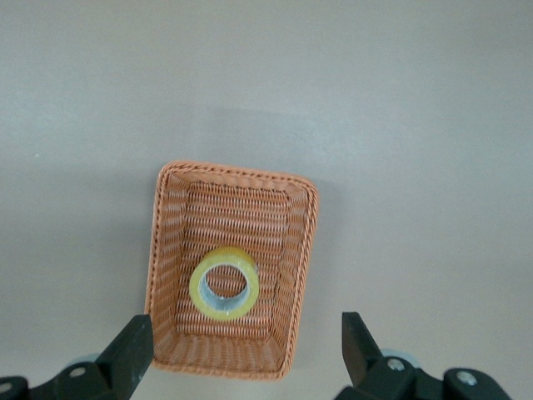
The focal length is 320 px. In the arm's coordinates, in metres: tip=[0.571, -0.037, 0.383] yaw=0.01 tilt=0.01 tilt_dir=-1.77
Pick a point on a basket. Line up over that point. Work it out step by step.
Basket: at (210, 206)
Where the gripper would land: (260, 209)
Offset right in the image ≈ -0.083 m
Offset up in the image ≈ 0.006 m
Image right, in the arm's axes = (cos(yaw), sin(yaw)) = (cos(0.01), sin(0.01)) = (1.000, 0.010)
Image up, in the arm's axes = (-sin(yaw), cos(yaw)) = (-0.010, 1.000)
Move = offset right · image right + offset up · image up = -0.083 · (1.000, 0.010) + 0.006 · (-0.010, 1.000) = (-0.083, 0.005) m
Target = tip + move = (0.571, -0.037) + (-0.083, 0.005) = (0.488, -0.032) m
Length of the move = √((-0.083)² + 0.005²) = 0.083 m
Already lined up (within 0.02 m)? 0.083 ≥ 0.02, so no
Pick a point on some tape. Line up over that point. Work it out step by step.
Tape: at (219, 307)
Where the gripper would land: (260, 209)
Offset right in the image ≈ -0.071 m
Offset up in the image ≈ -0.163 m
Image right, in the arm's axes = (cos(yaw), sin(yaw)) = (cos(0.01), sin(0.01)) = (1.000, 0.010)
Image up, in the arm's axes = (-sin(yaw), cos(yaw)) = (-0.010, 1.000)
Move = offset right · image right + offset up · image up = -0.071 · (1.000, 0.010) + (-0.163) · (-0.010, 1.000) = (-0.069, -0.164) m
Target = tip + move = (0.571, -0.037) + (-0.069, -0.164) = (0.502, -0.201) m
Length of the move = √((-0.069)² + (-0.164)²) = 0.178 m
Already lined up (within 0.02 m)? 0.178 ≥ 0.02, so no
